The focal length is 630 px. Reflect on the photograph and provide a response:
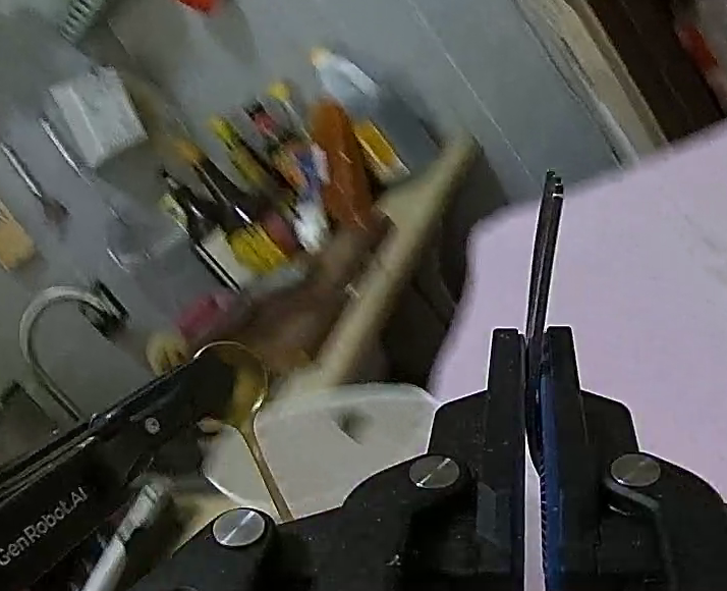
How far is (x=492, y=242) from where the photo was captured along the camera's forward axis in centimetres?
60.2

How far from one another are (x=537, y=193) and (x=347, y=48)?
0.385 metres

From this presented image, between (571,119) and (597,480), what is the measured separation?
0.883 m

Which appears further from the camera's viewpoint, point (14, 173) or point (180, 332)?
point (180, 332)

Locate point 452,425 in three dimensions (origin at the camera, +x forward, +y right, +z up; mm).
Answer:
(99, 14, -21)

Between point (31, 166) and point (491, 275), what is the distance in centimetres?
83.2

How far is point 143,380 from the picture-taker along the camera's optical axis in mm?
1039

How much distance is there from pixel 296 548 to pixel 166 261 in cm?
110.7

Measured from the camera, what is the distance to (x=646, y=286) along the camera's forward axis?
0.411 m

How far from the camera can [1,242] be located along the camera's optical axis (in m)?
0.900

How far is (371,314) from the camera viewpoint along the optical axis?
2.300 feet

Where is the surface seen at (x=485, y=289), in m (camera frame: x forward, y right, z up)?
(0.557, 0.109, 0.005)

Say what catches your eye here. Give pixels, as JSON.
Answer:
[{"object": "steel fork", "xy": [543, 254]}, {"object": "white utensil holder", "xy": [352, 432]}]

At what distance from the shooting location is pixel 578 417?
0.091 meters

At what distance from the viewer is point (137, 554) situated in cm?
56.1

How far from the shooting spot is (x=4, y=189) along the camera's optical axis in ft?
3.041

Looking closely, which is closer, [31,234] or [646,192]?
[646,192]

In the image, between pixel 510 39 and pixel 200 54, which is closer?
pixel 510 39
